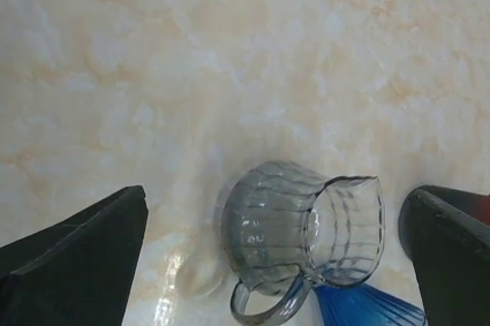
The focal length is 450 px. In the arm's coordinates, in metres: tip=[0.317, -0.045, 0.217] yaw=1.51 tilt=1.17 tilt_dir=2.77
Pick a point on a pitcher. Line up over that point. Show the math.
Pitcher: pixel (301, 229)
Going straight down, the gripper lands at: (106, 219)
Gap right in the image ≈ 0.100 m
Gap up in the image ≈ -0.007 m
Image right, in the arm's axes = (cos(yaw), sin(yaw)) = (cos(1.51), sin(1.51)) = (0.061, 0.998)
Image up, in the arm's axes = (-sin(yaw), cos(yaw)) = (-0.998, 0.061)
Move = gap right × image right + gap up × image up = 0.100 × (0.061, 0.998) + (-0.007) × (-0.998, 0.061) = (0.013, 0.099) m
New position = tip + move = (0.317, -0.045) + (0.013, 0.099) = (0.330, 0.054) m
Distance to move = √(0.013² + 0.099²) = 0.100 m
Lined up before moving (within 0.02 m)? 0.100 ≥ 0.02, so no
